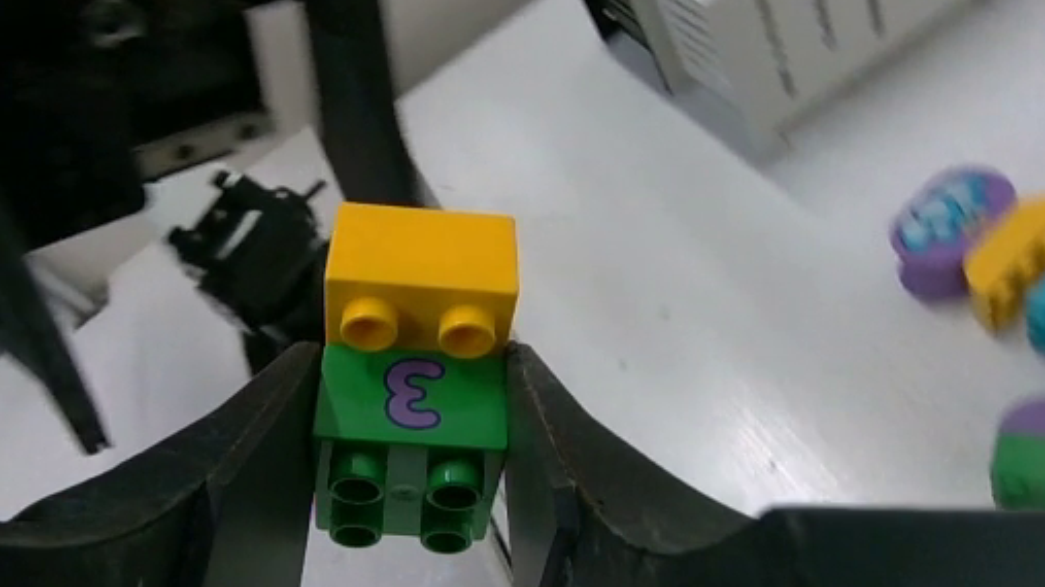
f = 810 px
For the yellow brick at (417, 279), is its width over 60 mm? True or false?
false

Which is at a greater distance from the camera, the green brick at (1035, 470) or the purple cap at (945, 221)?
the purple cap

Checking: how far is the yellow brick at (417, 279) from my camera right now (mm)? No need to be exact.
130 mm

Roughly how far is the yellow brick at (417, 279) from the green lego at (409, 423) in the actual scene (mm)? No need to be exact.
23 mm

